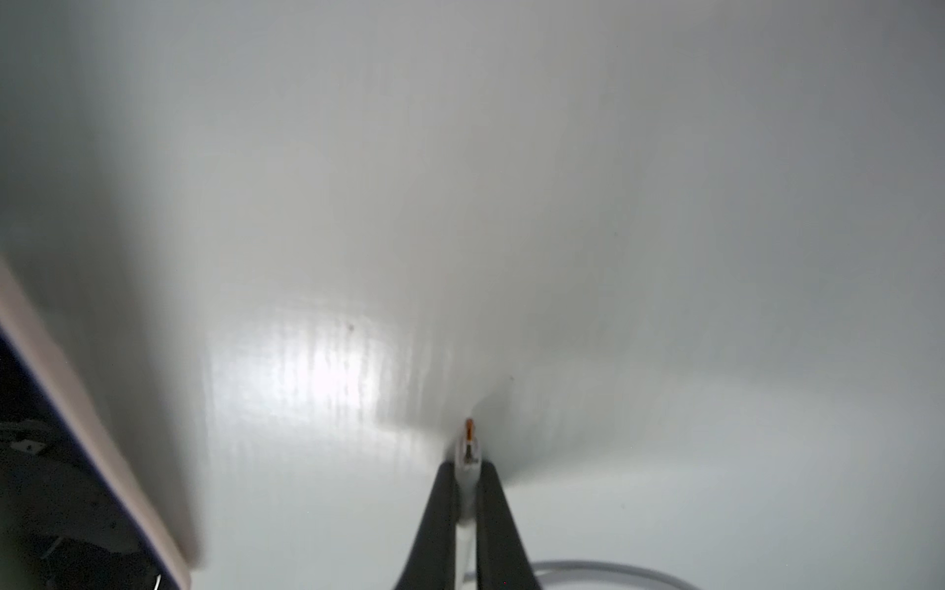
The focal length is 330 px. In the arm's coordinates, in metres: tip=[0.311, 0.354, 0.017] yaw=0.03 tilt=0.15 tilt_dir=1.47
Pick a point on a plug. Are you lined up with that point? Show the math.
Plug: pixel (469, 445)
Where the gripper would land: (466, 473)
Error right in the picture ≈ 0.000 m
Error up in the picture ≈ 0.013 m
Picture right, in the arm's axes = (cos(yaw), sin(yaw)) = (cos(0.03), sin(0.03)) = (1.000, 0.030)
Picture up, in the arm's axes = (-sin(yaw), cos(yaw)) = (-0.030, 1.000)
Move = error right * picture right + error up * picture up = 0.000 * (1.000, 0.030) + 0.013 * (-0.030, 1.000) = (0.000, 0.013) m
Goal = tip + move = (0.311, 0.354) + (0.000, 0.013) = (0.311, 0.367) m
Distance to move = sqrt(0.000^2 + 0.013^2) = 0.013 m
Lined up (within 0.02 m)? 0.013 < 0.02, so yes
